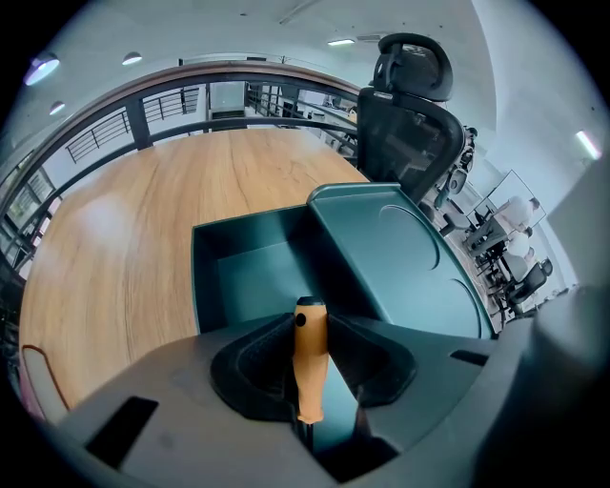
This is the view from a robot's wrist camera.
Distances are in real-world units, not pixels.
The straight-line distance between the point at [221, 152] and the point at [384, 283] is 39.5 cm.
Relative to the orange handle @ [309, 368], the point at [257, 300] is further back by 4.2 cm.
From the camera's viewpoint, the closer of the point at [263, 304] and the point at [347, 369] is the point at [347, 369].
The distance from the camera to the point at [384, 283] comes out to 9.5 cm.
In this photo, of the point at [221, 152] and the point at [201, 203], the one closer to the camera is the point at [201, 203].
The camera sees the point at [424, 169] at a depth of 30.7 cm.
The real-world distance between the orange handle @ [309, 368] and the point at [257, 300] is approximately 7.3 cm.
A string stretched from the point at [263, 304] to the point at [347, 369] would measure 8.8 cm.
